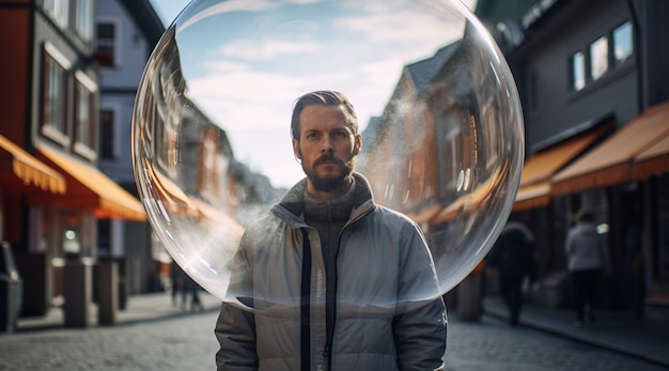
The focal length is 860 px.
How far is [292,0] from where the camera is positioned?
2133 mm

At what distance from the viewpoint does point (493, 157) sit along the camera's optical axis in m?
2.24

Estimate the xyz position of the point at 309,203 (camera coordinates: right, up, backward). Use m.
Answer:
(-0.06, -0.05, -2.17)

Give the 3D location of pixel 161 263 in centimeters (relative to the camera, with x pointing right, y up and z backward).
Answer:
(-631, -285, -3139)

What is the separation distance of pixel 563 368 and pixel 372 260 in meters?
6.61

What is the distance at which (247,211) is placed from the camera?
2.11m

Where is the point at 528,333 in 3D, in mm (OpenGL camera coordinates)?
(2693, -2048, -11922)

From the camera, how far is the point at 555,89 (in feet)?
65.2

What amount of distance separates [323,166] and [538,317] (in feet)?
43.3

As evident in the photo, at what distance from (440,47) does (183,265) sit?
95 centimetres

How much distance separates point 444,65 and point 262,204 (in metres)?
0.59

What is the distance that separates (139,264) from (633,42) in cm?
1757

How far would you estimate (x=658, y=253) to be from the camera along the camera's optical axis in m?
14.0

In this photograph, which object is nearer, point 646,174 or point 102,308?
point 646,174

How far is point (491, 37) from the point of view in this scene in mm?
2426

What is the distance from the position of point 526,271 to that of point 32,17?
33.8 ft

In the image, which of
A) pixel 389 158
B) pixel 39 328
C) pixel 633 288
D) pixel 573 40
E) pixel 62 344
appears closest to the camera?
pixel 389 158

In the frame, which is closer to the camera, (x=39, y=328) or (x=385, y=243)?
(x=385, y=243)

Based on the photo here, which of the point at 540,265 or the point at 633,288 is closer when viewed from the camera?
the point at 633,288

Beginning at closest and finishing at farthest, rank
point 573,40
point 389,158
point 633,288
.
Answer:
point 389,158 < point 633,288 < point 573,40

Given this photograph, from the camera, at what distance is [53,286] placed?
1873cm

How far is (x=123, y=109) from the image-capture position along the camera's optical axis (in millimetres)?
30422

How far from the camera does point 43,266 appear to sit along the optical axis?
571 inches
